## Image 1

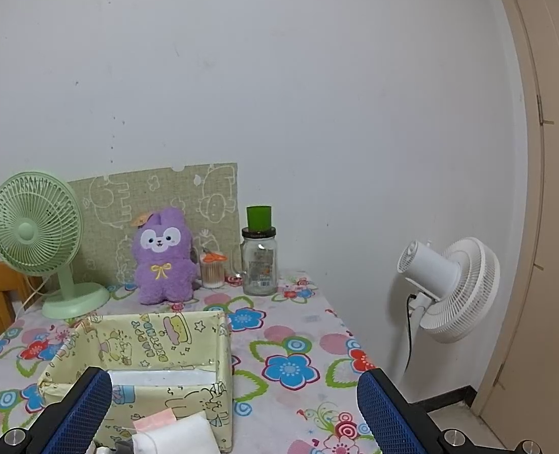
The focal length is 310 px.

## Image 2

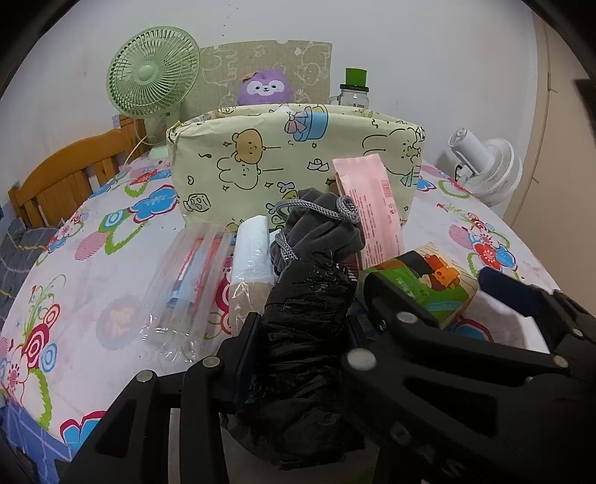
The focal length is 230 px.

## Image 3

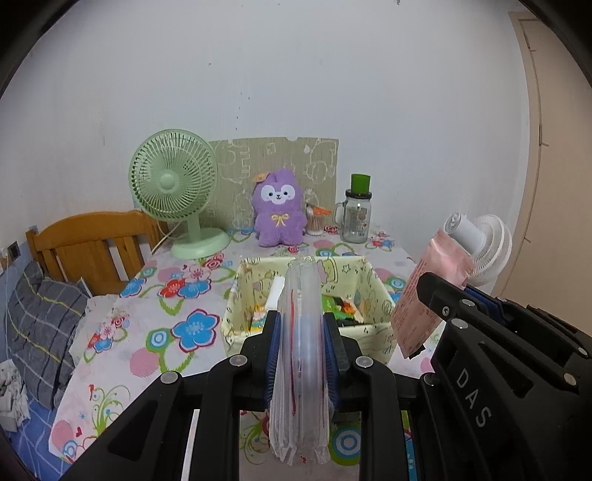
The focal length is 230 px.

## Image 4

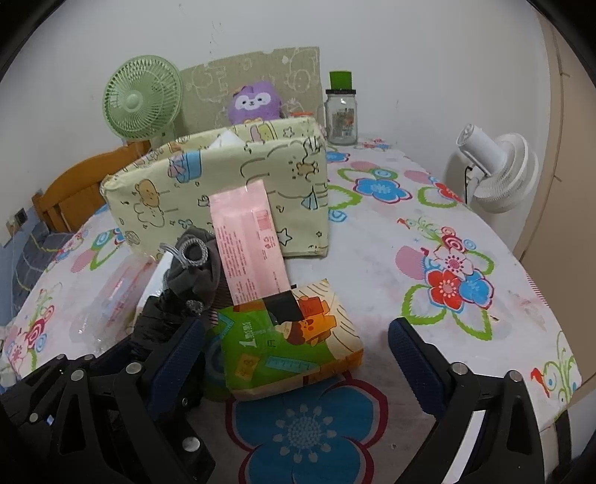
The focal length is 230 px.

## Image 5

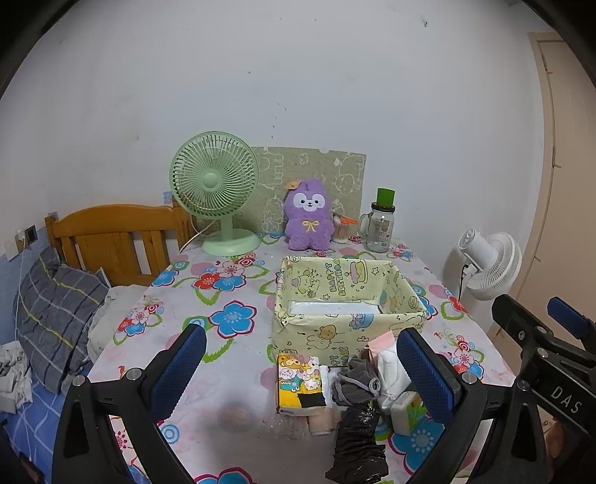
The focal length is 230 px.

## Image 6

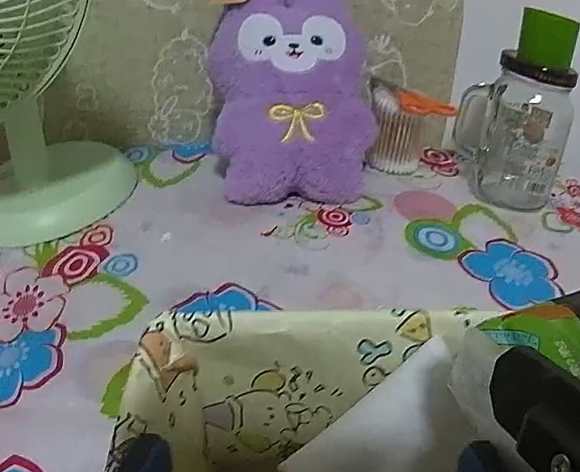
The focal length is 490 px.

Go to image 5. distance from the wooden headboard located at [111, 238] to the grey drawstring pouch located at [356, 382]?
around 38.0 inches

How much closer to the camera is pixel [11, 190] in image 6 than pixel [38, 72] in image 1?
6.6 inches

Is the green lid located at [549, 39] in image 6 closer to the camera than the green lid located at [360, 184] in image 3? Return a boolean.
true

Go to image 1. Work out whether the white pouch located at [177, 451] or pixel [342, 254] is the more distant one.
pixel [342, 254]

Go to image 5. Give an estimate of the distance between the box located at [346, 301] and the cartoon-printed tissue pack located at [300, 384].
around 8.4 inches

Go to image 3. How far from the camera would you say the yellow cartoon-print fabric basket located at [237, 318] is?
around 9.8 inches

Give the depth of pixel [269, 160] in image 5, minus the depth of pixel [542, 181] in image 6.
10.2 inches

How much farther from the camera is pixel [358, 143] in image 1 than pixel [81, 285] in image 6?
18.4 inches

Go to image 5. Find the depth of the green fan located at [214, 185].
around 18.3 inches

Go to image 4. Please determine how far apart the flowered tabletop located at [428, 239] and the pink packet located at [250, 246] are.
around 6.6 inches

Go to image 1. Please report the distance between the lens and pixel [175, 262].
around 24.6 inches

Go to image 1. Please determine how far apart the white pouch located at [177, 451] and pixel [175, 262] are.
around 18.4 inches

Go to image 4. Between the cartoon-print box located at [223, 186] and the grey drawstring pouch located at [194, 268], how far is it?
around 2.5 inches

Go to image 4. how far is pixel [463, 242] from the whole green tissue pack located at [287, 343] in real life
around 8.0 inches

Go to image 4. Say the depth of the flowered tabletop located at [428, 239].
around 7.8 inches

